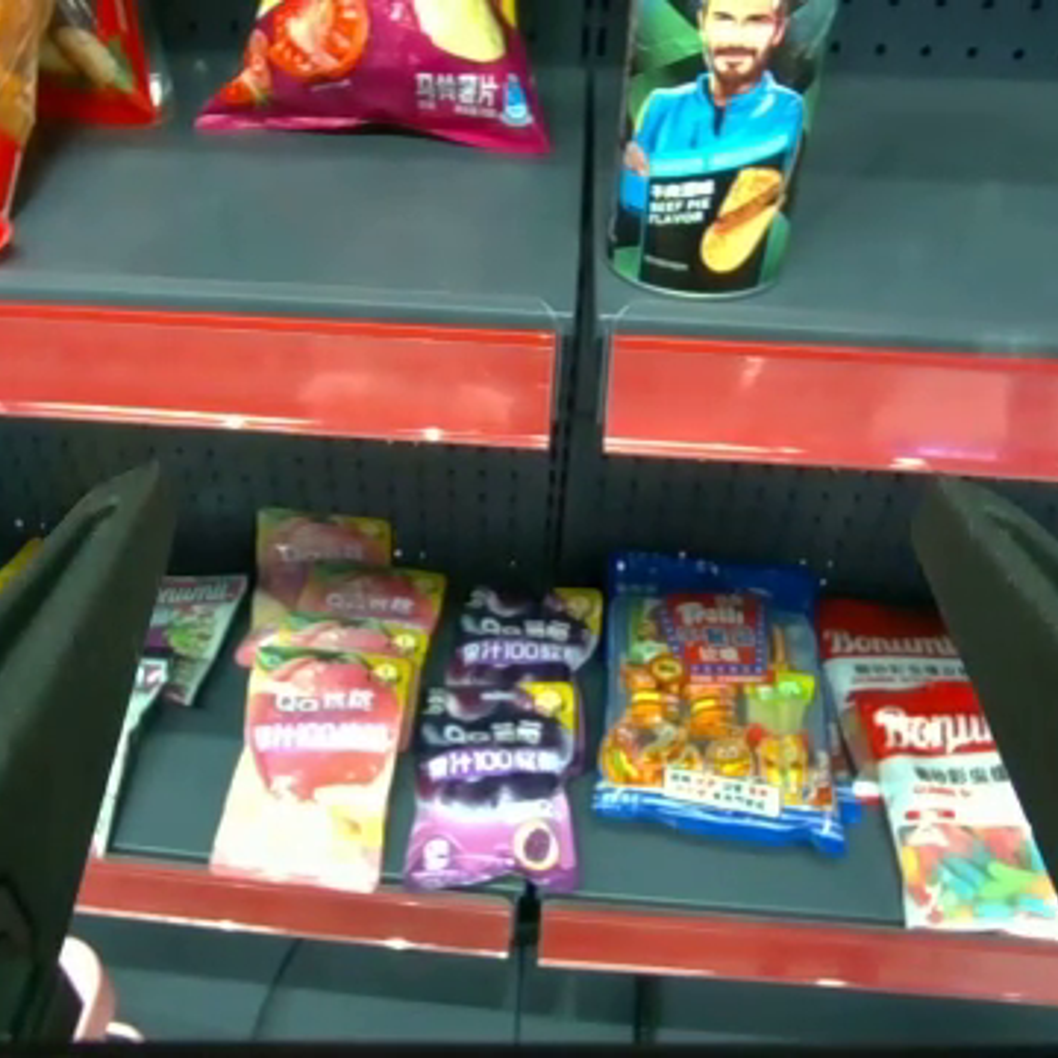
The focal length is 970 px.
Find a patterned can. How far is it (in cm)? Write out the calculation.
Location: (724, 54)
Edges: (625, 132), (803, 153)
Apparent span = √((803 - 625)² + (153 - 132)²) = 179 px
Actual span ≈ 5.9 cm
Distance = focal length × actual span / apparent span = 970 × 5.9 / 179 = 32.0 cm
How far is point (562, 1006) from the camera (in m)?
0.667
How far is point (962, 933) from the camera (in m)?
0.591
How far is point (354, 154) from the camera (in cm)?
44.7
